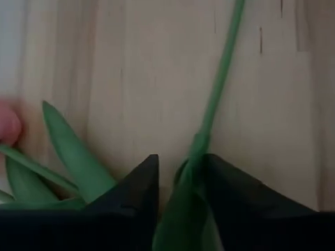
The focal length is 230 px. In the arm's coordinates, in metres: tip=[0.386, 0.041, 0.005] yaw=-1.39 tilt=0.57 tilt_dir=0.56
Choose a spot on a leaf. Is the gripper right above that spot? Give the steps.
Leaf: pixel (183, 186)
Spot straight below the gripper: (185, 167)
Offset right in the image ≈ -0.001 m
Offset up in the image ≈ -0.009 m
Image right, in the arm's axes = (cos(yaw), sin(yaw)) = (cos(-1.39), sin(-1.39)) = (0.180, -0.984)
Image up, in the arm's axes = (-sin(yaw), cos(yaw)) = (0.984, 0.180)
Move = offset right · image right + offset up · image up = -0.001 · (0.180, -0.984) + (-0.009) · (0.984, 0.180) = (-0.009, -0.001) m
Target = tip + move = (0.386, 0.041) + (-0.009, -0.001) = (0.377, 0.040) m
Distance to move = √((-0.009)² + (-0.001)²) = 0.009 m
Lined up (within 0.02 m)? 0.009 < 0.02, so yes
